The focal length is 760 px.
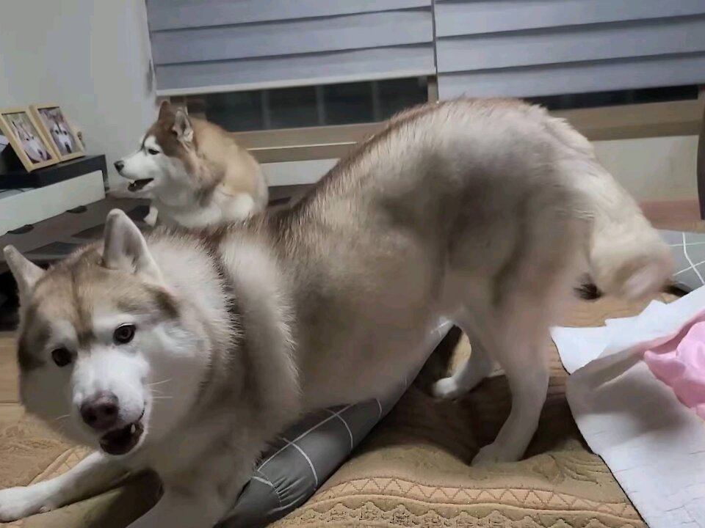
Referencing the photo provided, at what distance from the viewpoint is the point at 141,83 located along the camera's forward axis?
4.13 meters

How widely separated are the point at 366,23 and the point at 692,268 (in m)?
2.32

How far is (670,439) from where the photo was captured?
4.55 ft

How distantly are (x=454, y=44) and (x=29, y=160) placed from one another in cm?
218

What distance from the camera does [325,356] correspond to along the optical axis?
57.9 inches

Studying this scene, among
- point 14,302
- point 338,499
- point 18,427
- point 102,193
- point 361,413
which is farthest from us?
point 102,193

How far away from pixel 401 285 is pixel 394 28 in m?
2.78

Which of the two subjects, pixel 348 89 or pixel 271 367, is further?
pixel 348 89

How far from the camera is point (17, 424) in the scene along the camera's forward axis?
6.54 feet

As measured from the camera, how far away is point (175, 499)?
1.33 m

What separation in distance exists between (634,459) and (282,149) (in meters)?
3.09

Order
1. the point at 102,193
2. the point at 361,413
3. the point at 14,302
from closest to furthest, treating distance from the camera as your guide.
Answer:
the point at 361,413 < the point at 14,302 < the point at 102,193

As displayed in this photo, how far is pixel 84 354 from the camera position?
1.18 metres

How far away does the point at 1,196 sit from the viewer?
331cm

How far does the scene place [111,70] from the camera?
13.5 feet

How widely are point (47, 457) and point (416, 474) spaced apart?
92cm

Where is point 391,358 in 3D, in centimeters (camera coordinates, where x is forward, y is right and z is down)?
(152, 8, 19)

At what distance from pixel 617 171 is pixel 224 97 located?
2.19m

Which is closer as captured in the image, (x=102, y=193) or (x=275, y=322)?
(x=275, y=322)

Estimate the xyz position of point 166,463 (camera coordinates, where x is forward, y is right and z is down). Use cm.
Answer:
(134, -33, 35)

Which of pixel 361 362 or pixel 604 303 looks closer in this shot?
pixel 361 362

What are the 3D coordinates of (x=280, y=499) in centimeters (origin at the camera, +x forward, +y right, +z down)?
(136, -13, 42)

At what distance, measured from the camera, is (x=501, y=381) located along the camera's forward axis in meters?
1.84
